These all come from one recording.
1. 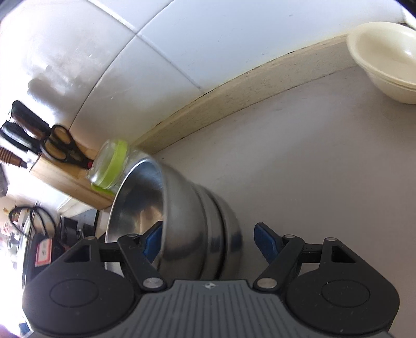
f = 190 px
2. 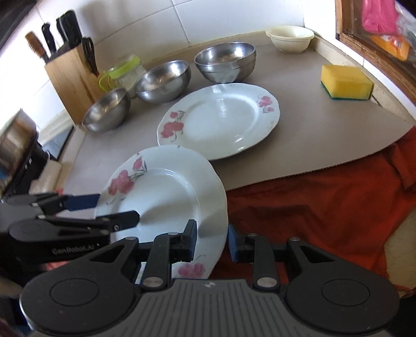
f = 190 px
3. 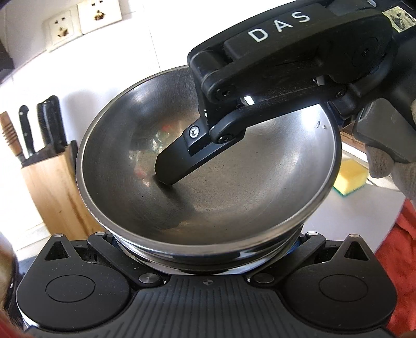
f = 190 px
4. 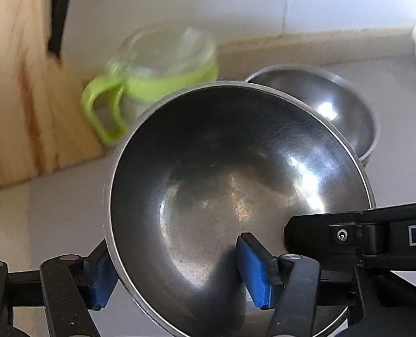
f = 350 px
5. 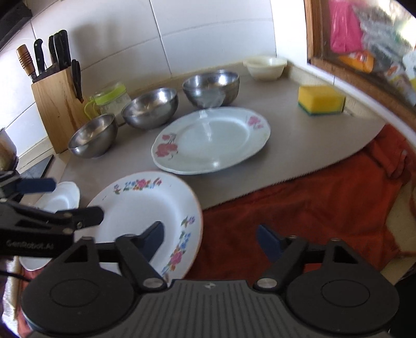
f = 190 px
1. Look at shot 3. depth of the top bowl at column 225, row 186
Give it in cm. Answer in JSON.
{"result_cm": 13.1}
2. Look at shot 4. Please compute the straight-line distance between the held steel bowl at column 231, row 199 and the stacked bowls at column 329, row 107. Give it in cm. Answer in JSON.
{"result_cm": 17.9}
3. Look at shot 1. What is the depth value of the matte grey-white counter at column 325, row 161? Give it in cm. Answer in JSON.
{"result_cm": 15.4}
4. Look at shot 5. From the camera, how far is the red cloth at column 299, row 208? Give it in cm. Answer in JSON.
{"result_cm": 18.8}
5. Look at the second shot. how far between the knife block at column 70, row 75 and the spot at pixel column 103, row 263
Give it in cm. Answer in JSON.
{"result_cm": 50.5}
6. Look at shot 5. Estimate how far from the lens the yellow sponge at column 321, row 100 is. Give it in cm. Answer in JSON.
{"result_cm": 28.1}
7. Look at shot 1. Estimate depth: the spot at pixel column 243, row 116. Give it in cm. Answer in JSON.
{"result_cm": 24.8}
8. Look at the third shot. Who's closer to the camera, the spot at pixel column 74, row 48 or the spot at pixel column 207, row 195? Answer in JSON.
{"result": "spot at pixel column 207, row 195"}
